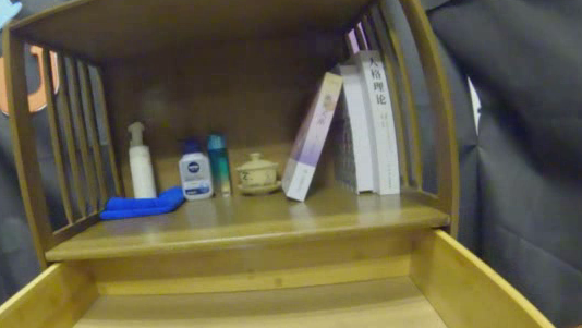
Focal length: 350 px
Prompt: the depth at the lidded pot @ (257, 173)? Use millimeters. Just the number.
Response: 650

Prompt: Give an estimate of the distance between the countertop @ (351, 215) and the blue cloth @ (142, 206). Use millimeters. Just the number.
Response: 356

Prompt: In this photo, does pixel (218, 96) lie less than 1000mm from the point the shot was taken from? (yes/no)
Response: yes

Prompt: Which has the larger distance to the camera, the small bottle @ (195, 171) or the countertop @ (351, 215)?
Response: small bottle

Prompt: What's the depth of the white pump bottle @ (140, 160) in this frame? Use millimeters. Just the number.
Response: 653

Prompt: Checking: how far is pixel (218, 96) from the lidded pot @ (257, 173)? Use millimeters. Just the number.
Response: 214

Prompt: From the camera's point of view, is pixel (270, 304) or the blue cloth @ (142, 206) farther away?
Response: blue cloth @ (142, 206)

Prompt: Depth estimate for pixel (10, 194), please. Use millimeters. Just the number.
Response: 918

